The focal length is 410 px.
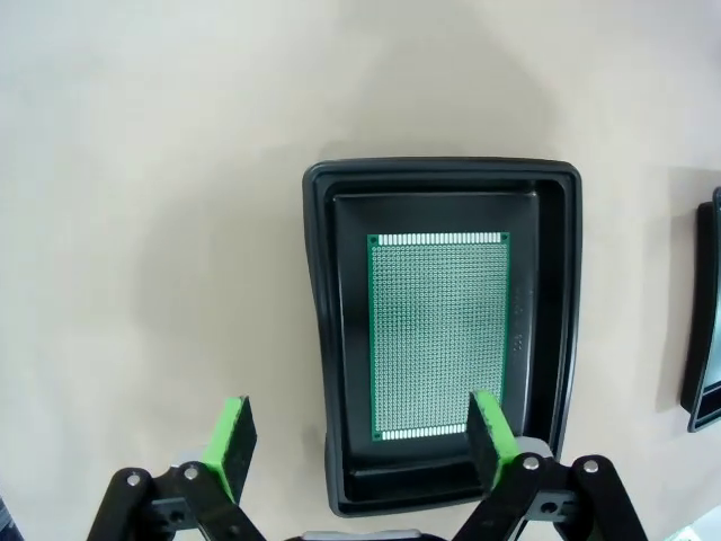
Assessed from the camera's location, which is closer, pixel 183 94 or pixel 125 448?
pixel 183 94

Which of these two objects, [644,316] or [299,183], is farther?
[644,316]

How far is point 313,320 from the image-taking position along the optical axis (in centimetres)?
21.7

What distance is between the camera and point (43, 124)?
18.4 centimetres

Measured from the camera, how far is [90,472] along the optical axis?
21.7 cm

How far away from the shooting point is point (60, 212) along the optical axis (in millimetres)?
193

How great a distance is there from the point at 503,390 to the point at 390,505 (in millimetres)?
96

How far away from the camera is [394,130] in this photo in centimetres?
20.7

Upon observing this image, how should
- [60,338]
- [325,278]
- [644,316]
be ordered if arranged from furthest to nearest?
[644,316] > [60,338] > [325,278]

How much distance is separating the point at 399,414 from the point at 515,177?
0.146 m

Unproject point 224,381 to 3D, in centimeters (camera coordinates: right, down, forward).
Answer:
(-7.7, 6.0, 21.7)

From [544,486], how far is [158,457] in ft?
0.749

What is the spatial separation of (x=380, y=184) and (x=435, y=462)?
170 millimetres

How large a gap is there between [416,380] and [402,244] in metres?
0.078

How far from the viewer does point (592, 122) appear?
21.6cm

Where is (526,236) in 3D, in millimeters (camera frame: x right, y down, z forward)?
(94, -23, 219)

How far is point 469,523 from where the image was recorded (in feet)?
0.255

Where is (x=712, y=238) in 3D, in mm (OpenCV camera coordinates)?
(252, -27, 212)

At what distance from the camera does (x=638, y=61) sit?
0.212m

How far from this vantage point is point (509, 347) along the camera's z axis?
0.229 m

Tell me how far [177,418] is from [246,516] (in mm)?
162

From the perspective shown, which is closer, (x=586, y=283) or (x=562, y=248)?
(x=562, y=248)

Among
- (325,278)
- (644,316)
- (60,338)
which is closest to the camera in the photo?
(325,278)
